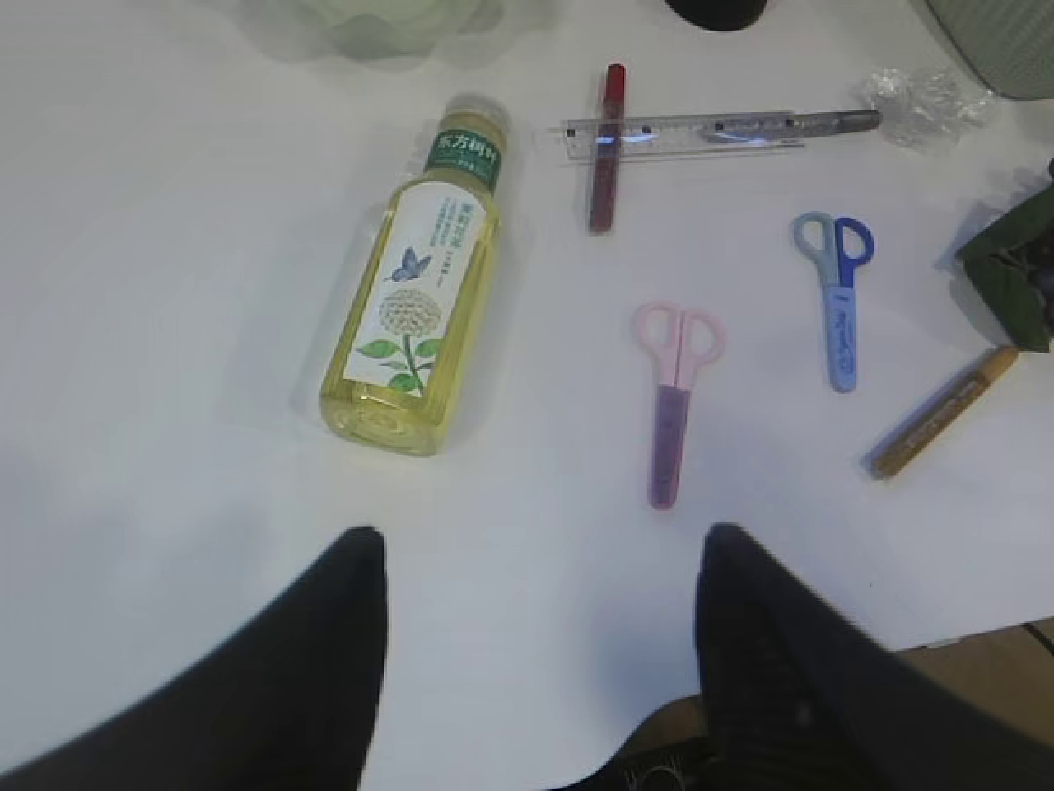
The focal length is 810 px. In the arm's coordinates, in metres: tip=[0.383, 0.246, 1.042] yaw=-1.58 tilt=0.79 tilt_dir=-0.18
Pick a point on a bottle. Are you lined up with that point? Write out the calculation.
Bottle: at (420, 297)
Where the gripper would land if it went straight down: (424, 675)
Offset right in the picture ~ -0.017 m
Offset up in the picture ~ 0.165 m
Picture right, in the arm's axes = (cos(yaw), sin(yaw)) = (cos(-1.58), sin(-1.58)) = (-0.009, -1.000)
Picture up, in the arm's axes = (-sin(yaw), cos(yaw)) = (1.000, -0.009)
Move = offset right * picture right + offset up * picture up = -0.017 * (-0.009, -1.000) + 0.165 * (1.000, -0.009) = (0.165, 0.016) m
New position = tip + move = (0.383, 0.246) + (0.165, 0.016) = (0.548, 0.262) m
Length of the move = sqrt(0.165**2 + 0.016**2) = 0.166 m
Lined up (within 0.02 m)? 0.166 >= 0.02, so no
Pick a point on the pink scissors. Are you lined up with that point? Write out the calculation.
Pink scissors: at (674, 397)
Where the gripper would land if it went straight down: (424, 675)
Offset right in the picture ~ 0.128 m
Offset up in the picture ~ 0.145 m
Picture right, in the arm's axes = (cos(yaw), sin(yaw)) = (cos(-1.58), sin(-1.58)) = (-0.009, -1.000)
Picture up, in the arm's axes = (-sin(yaw), cos(yaw)) = (1.000, -0.009)
Move = offset right * picture right + offset up * picture up = 0.128 * (-0.009, -1.000) + 0.145 * (1.000, -0.009) = (0.144, -0.129) m
New position = tip + move = (0.383, 0.246) + (0.144, -0.129) = (0.527, 0.117) m
Length of the move = sqrt(0.144**2 + (-0.129)**2) = 0.193 m
Lined up (within 0.02 m)? 0.193 >= 0.02, so no
